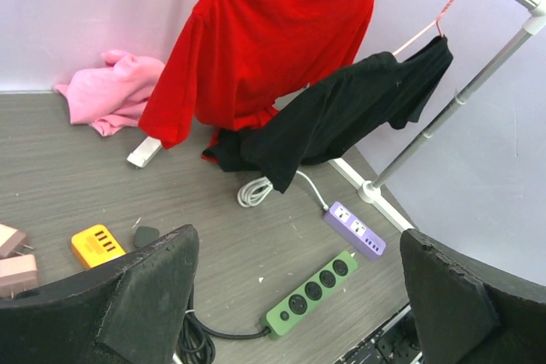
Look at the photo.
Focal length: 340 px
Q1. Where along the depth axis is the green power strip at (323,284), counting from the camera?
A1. The photo places the green power strip at (323,284) at a depth of 64.7 cm.

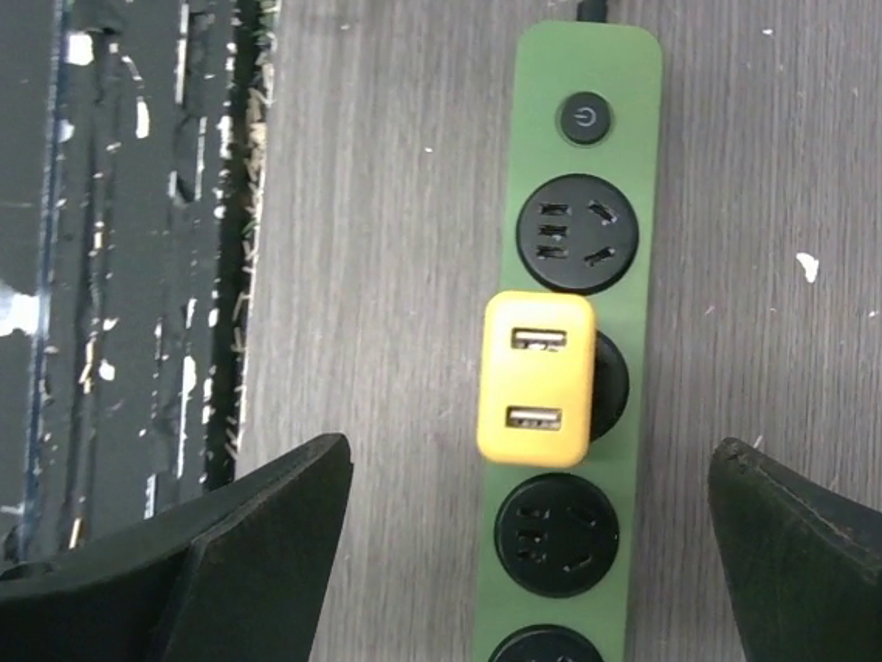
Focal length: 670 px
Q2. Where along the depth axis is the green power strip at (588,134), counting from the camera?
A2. The photo places the green power strip at (588,134) at a depth of 20.0 cm.

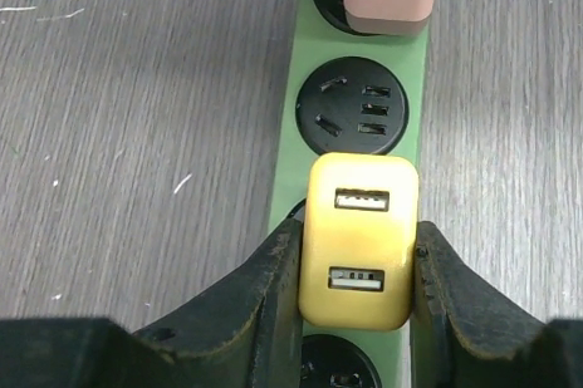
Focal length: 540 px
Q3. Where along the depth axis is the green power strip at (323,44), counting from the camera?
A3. The photo places the green power strip at (323,44) at a depth of 18.2 cm.

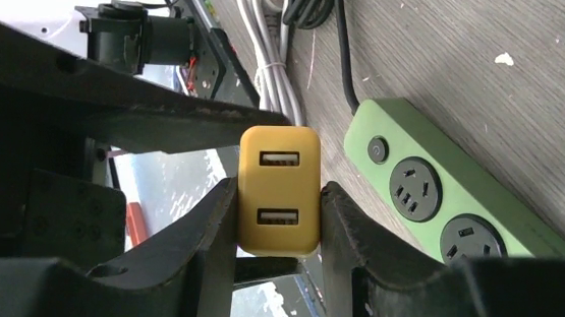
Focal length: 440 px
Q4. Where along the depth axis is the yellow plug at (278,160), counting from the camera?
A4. The photo places the yellow plug at (278,160) at a depth of 13.6 cm.

